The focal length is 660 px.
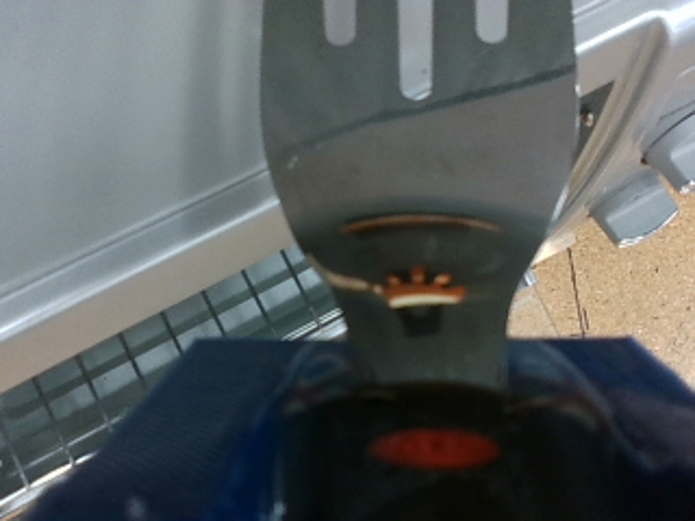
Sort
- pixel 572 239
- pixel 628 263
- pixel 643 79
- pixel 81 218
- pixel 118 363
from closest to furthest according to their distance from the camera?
pixel 81 218 < pixel 643 79 < pixel 118 363 < pixel 572 239 < pixel 628 263

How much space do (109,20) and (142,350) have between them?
140 millimetres

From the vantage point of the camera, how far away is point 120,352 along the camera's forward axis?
0.267m

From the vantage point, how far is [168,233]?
0.546 ft

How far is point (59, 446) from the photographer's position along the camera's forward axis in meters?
0.264

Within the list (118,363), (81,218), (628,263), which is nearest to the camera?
(81,218)

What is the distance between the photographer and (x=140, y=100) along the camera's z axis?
16.7cm

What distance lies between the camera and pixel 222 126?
0.551 feet

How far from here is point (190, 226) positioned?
0.552ft

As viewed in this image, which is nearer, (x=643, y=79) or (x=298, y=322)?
(x=643, y=79)

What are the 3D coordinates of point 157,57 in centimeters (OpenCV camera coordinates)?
(-5.1, -5.1, 16.9)

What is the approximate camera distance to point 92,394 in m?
0.266

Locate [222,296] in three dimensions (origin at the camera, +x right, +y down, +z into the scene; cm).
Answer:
(-5.8, 1.6, 28.1)

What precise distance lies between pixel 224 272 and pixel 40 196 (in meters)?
0.050

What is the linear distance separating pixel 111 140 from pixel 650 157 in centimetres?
20.5

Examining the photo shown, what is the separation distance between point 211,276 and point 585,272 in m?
0.308

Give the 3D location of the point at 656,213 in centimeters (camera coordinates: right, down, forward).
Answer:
(14.1, -2.2, 31.6)

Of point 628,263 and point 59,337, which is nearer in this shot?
point 59,337

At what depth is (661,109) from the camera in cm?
23.6

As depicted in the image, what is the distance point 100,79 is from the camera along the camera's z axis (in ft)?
0.547

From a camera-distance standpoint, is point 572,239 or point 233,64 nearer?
point 233,64

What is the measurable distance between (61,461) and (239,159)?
0.165 meters
